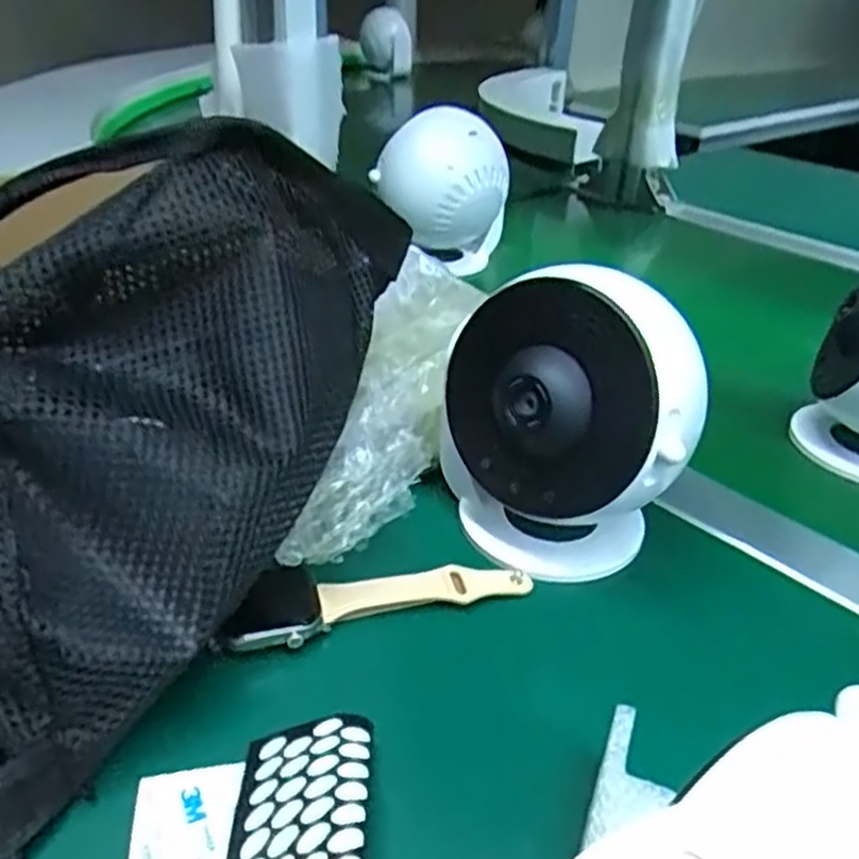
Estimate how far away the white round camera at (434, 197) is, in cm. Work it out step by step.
Endpoints: (390, 137), (486, 265)
True size: about 12.8 cm
Apparent size = sqrt((486 - 390)^2 + (265 - 137)^2) = 160 px
Focal length: about 790 px
Distance from the camera = focal length * true size / apparent size = 790 * 12.8 / 160 = 63.2 cm
